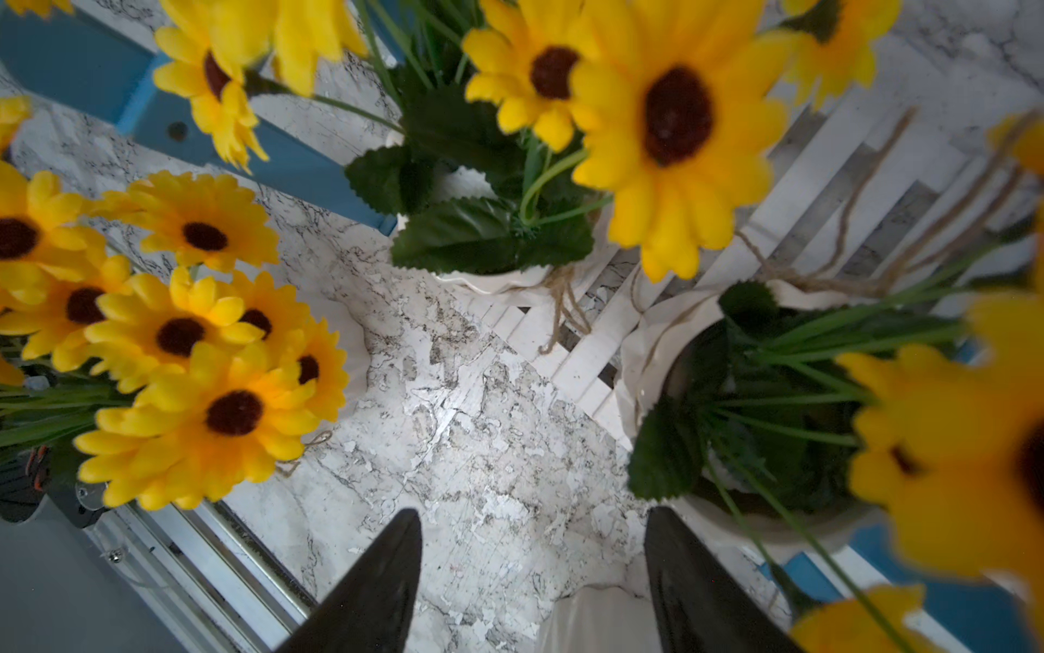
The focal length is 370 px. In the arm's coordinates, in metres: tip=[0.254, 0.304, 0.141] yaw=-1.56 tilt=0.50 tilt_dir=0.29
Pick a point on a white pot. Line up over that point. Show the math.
White pot: at (647, 370)
Where the gripper would land: (558, 416)
Gap right in the picture ~ 0.036 m
Gap up in the picture ~ 0.037 m
Picture right, in the arm's axes = (cos(yaw), sin(yaw)) = (cos(-1.56), sin(-1.56)) = (0.011, -1.000)
Picture up, in the arm's axes = (-sin(yaw), cos(yaw)) = (1.000, 0.011)
Move = gap right * picture right + gap up * picture up = 0.036 * (0.011, -1.000) + 0.037 * (1.000, 0.011) = (0.037, -0.036) m
Target = tip + move = (0.254, 0.304) + (0.037, -0.036) = (0.291, 0.268) m
Distance to move = sqrt(0.037**2 + (-0.036)**2) = 0.052 m
Lined up to begin with (within 0.02 m)? 0.052 >= 0.02, so no
